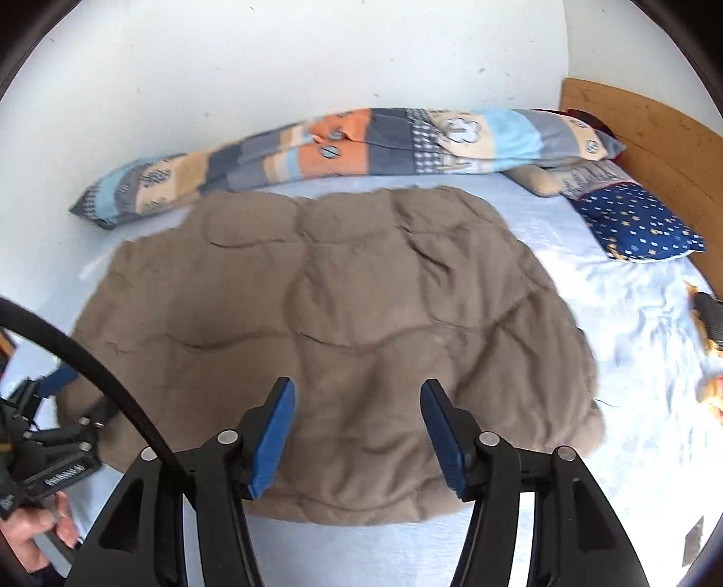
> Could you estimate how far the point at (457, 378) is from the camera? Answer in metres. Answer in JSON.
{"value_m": 0.160}
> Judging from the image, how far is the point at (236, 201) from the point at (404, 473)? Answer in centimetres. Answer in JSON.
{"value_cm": 27.5}
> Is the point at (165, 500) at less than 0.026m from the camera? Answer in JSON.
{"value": false}
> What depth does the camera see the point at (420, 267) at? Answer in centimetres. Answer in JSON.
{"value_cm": 20.4}
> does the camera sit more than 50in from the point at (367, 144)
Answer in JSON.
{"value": false}
